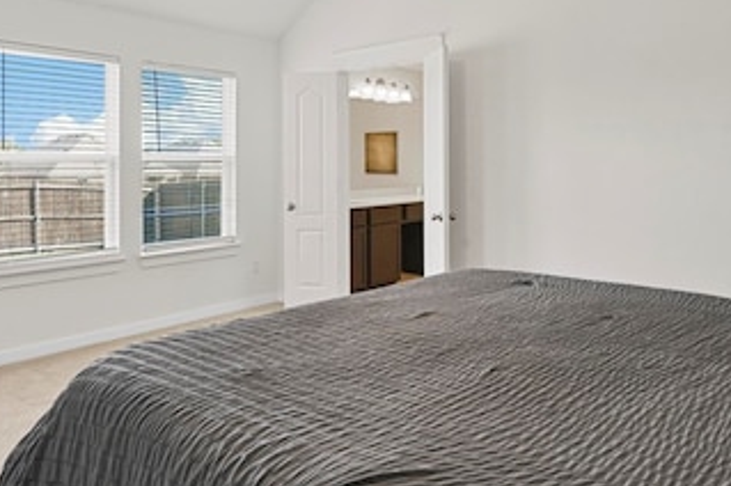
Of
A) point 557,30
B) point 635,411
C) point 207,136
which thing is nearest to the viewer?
point 635,411

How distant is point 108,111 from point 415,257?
3.96 meters

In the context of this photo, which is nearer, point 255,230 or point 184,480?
point 184,480

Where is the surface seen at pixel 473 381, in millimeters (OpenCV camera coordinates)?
(238, 301, 1533)

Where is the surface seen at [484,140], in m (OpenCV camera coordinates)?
(0.77, -0.68, 4.23)

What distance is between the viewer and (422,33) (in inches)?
177

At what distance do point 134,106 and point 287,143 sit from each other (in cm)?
123

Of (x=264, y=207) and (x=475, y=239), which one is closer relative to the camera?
(x=475, y=239)

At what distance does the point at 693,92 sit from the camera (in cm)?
341

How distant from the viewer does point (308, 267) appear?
5.23 m

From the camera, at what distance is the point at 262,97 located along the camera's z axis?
5639 mm

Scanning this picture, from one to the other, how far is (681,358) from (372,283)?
4.79 m

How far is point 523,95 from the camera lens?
4.03 m

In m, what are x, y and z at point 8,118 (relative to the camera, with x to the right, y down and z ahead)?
(-2.34, -0.82, 4.07)

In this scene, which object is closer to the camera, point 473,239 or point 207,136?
point 473,239

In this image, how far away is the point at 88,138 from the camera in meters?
4.52

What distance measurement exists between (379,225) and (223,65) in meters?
2.25

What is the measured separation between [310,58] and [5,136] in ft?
7.96

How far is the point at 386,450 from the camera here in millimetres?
1158

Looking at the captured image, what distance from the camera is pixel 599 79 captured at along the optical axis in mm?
3721

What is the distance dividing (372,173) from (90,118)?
3.76 meters

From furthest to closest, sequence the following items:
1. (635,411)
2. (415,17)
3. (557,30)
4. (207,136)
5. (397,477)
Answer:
(207,136)
(415,17)
(557,30)
(635,411)
(397,477)

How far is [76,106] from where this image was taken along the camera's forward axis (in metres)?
4.44
